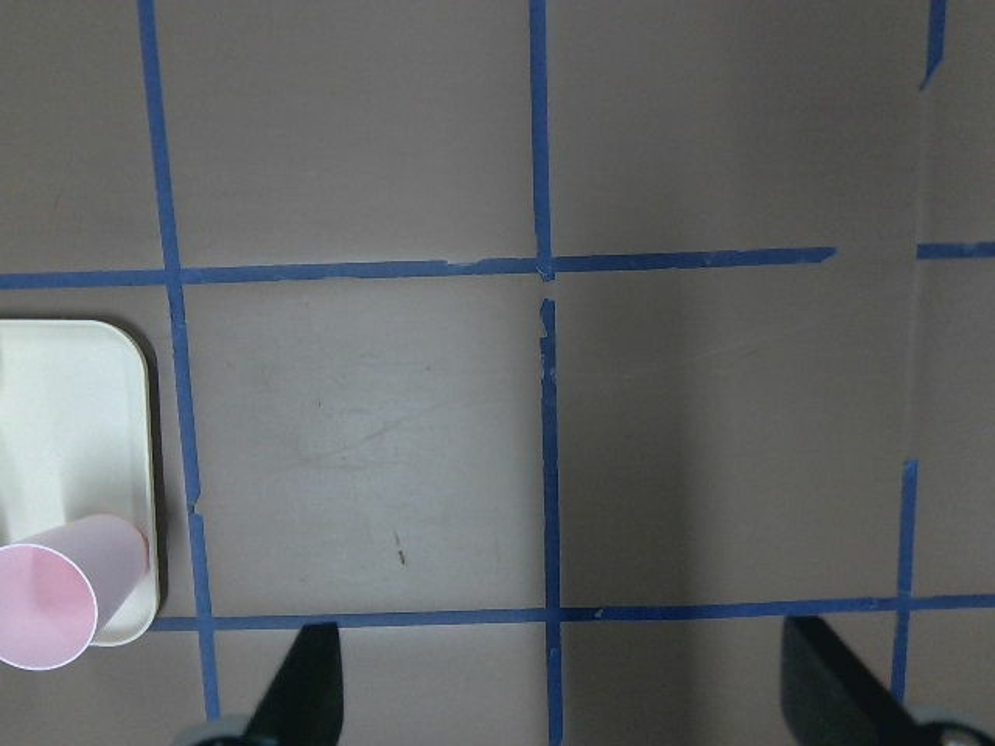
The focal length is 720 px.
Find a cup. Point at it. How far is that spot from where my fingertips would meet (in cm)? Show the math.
Where the fingertips would meet: pixel (557, 634), depth: about 16.0 cm
Cup: pixel (47, 625), depth: about 45.0 cm
Ahead = object depth - fingertip depth = 45.0 - 16.0 = 29.0 cm
Right of the fingertips: about -29.7 cm
Down from the fingertips: about 9.9 cm
Straight-line distance = sqrt(ahead^2 + right^2 + down^2) = sqrt(29.0^2 + (-29.7)^2 + 9.9^2) = 42.7 cm
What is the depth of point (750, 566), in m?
0.50
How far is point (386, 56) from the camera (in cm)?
44.9
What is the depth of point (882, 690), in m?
0.12
